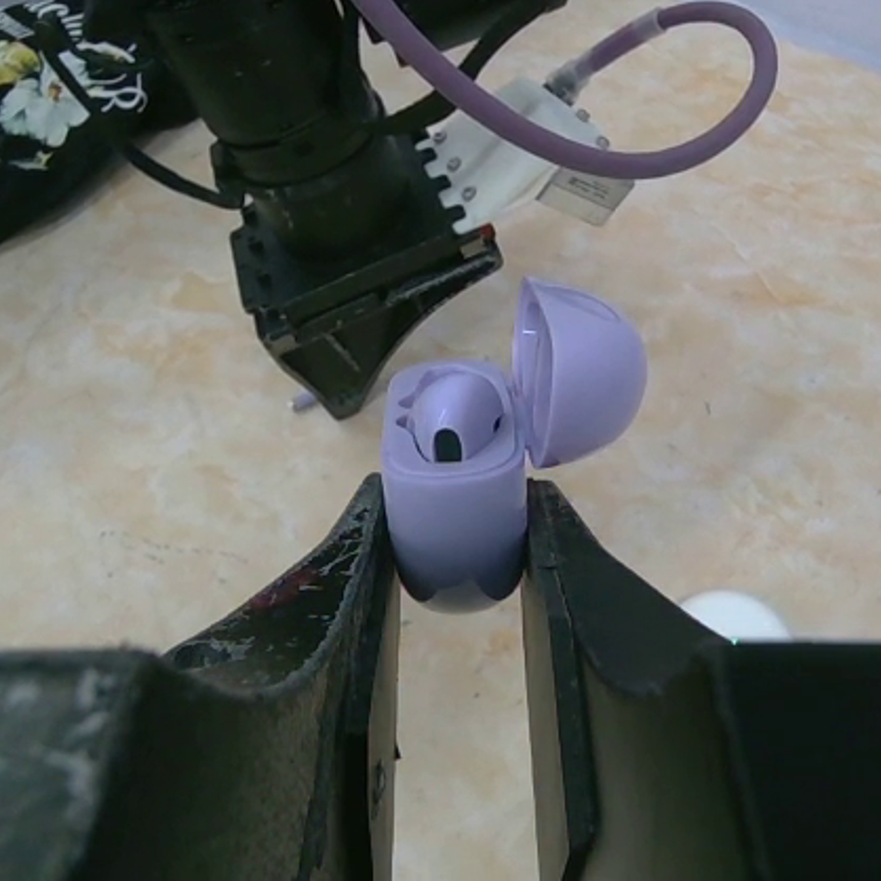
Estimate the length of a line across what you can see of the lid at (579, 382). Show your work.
True size: about 2.5 cm
Opposite edges: (579, 291), (579, 458)
Apparent size = 458 - 291 = 167 px
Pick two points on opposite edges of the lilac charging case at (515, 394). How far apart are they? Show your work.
True size: about 4.6 cm
Opposite edges: (398, 563), (585, 295)
Apparent size = sqrt((585 - 398)^2 + (563 - 295)^2) = 327 px
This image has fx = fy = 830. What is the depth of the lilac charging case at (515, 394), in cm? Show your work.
Distance = focal length * true size / apparent size = 830 * 4.6 / 327 = 11.7 cm
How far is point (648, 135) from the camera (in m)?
0.544
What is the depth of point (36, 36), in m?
0.520
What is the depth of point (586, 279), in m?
0.457
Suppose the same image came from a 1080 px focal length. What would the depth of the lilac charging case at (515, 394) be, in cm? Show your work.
Distance = focal length * true size / apparent size = 1080 * 4.6 / 327 = 15.2 cm
